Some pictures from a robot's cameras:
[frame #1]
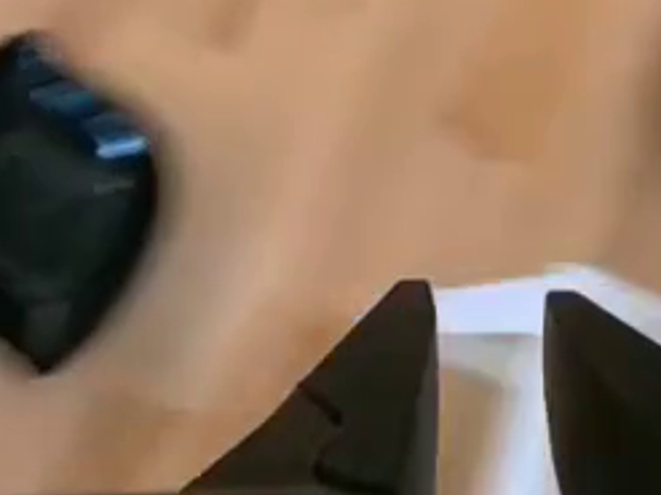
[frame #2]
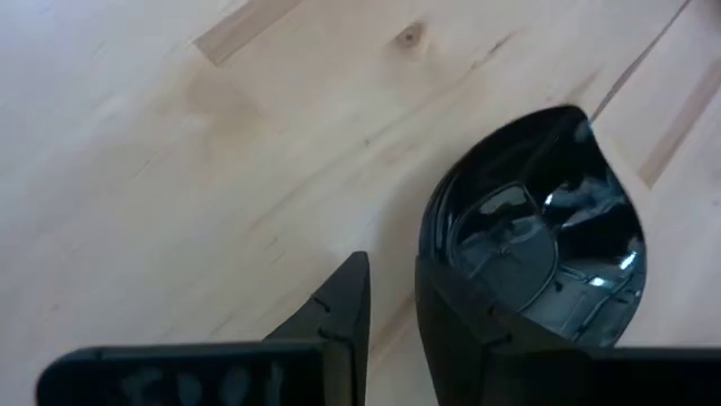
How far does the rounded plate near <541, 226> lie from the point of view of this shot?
The depth is 131 millimeters.
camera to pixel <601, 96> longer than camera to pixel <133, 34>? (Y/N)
Y
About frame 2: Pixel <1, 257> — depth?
Estimated at 103 millimeters.
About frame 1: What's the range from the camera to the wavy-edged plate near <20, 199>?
Approximately 297 millimeters.
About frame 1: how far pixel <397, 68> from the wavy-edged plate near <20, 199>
Just about 154 millimeters.
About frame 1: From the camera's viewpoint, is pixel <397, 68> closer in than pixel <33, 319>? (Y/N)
N
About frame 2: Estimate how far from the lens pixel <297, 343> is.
Estimated at 37 millimeters.
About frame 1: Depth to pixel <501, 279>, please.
363 millimeters or so.
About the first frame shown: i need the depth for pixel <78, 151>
Roughly 301 millimeters from the viewpoint.
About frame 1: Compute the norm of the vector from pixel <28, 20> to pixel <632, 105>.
Approximately 260 millimeters.
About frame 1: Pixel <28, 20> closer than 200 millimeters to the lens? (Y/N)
N
